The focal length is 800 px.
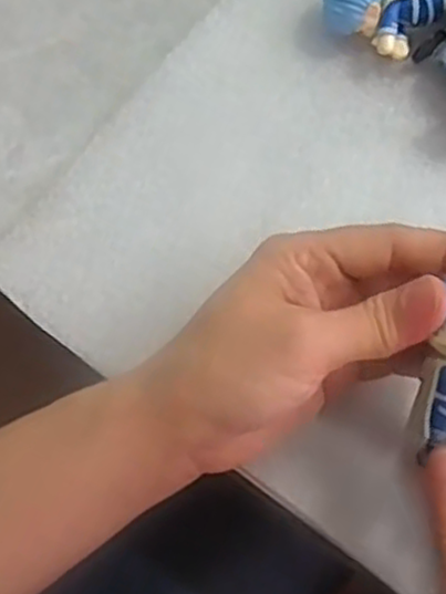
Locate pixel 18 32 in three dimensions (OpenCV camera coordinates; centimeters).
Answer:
(-9.1, -11.7, 35.6)

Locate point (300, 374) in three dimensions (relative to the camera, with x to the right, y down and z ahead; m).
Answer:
(0.024, 0.024, 0.251)

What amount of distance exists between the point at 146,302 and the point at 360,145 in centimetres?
11.4

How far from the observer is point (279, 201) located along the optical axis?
33.3cm

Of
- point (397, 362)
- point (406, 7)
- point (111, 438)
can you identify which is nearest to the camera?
point (111, 438)

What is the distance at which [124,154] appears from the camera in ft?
1.098

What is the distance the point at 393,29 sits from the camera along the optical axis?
340mm

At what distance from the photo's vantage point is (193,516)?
1.493ft

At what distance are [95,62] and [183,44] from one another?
0.128 ft

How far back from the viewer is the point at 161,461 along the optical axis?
0.268 m

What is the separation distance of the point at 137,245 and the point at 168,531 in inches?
7.91

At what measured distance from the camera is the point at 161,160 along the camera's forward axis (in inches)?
13.17

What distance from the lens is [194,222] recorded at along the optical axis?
1.075ft

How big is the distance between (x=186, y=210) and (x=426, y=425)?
0.129 m

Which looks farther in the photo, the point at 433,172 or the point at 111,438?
the point at 433,172

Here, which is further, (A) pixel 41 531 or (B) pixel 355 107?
(B) pixel 355 107

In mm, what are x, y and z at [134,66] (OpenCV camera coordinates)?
(-38, -99, 349)

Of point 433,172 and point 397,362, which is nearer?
point 397,362

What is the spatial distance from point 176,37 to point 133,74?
2.6 cm

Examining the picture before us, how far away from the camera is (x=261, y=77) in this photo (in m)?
0.350

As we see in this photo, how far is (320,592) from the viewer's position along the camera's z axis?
1.675 ft

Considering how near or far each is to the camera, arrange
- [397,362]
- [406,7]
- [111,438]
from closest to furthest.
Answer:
[111,438] < [397,362] < [406,7]

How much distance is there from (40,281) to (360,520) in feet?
0.502
